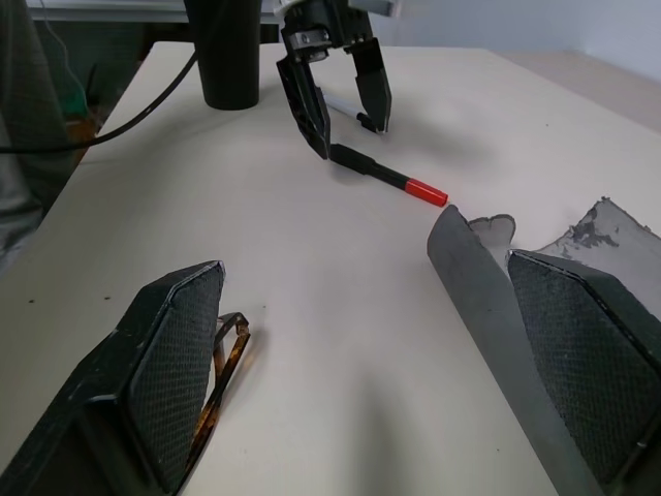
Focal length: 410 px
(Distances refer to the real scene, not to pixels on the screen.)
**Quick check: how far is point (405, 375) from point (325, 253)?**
9.3 cm.

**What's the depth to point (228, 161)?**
33.9 cm.

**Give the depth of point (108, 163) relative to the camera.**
32.7 cm.

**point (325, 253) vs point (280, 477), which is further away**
Point (325, 253).

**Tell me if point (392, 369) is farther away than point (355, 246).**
No.

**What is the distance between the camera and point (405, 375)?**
18.3 cm.

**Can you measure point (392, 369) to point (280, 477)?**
6.7 cm.

